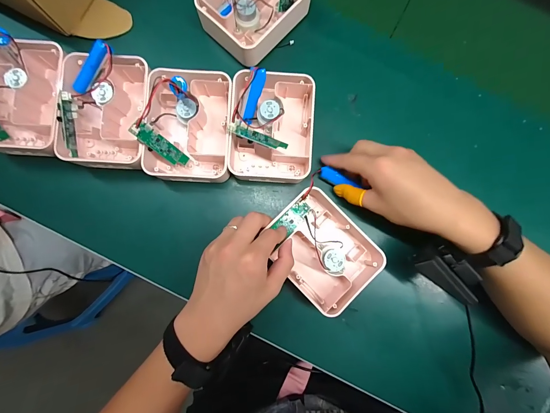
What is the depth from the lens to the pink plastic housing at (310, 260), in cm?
32.6
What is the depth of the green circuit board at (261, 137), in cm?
30.7
